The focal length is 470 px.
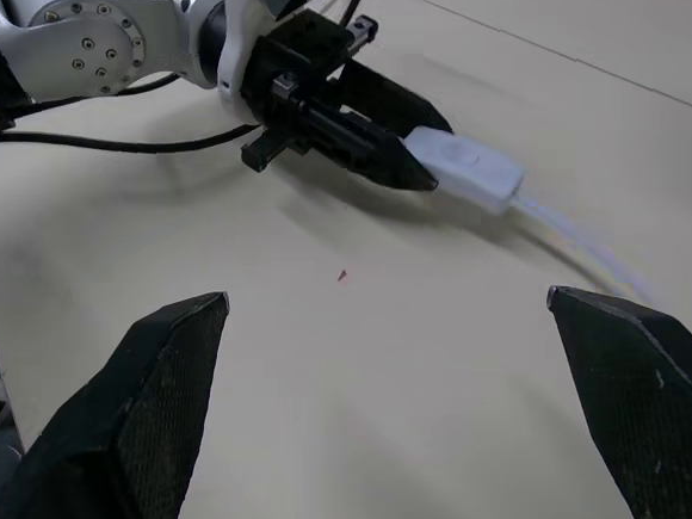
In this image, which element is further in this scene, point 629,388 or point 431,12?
point 431,12

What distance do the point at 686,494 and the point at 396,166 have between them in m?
0.184

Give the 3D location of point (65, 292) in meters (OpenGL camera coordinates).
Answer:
(-0.156, -0.019, -0.258)

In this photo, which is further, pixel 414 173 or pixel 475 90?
pixel 475 90

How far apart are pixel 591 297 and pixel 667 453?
0.034m

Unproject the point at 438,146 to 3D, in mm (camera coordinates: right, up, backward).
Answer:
(46, 57, -238)

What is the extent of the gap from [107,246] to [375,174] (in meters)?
0.163

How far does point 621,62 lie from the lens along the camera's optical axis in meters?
0.319

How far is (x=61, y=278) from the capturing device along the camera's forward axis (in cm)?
26.4

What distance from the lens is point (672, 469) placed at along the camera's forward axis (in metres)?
0.065

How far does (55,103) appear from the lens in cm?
25.9

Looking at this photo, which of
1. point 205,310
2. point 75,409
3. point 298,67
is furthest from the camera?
point 298,67

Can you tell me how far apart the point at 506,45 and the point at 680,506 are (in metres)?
0.350

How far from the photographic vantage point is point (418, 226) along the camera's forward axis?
25.2 cm

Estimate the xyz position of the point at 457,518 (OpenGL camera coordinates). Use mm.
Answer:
(34, -79, -143)

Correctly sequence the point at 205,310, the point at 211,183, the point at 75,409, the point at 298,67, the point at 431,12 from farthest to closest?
the point at 431,12
the point at 211,183
the point at 298,67
the point at 205,310
the point at 75,409

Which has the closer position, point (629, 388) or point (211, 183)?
point (629, 388)

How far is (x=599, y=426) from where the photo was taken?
8.3 centimetres

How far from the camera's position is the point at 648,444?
0.069 metres

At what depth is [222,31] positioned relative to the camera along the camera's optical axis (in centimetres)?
23.7

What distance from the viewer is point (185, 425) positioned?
0.252ft

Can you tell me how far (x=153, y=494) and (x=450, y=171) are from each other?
0.647 feet

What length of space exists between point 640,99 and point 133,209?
32.4 centimetres
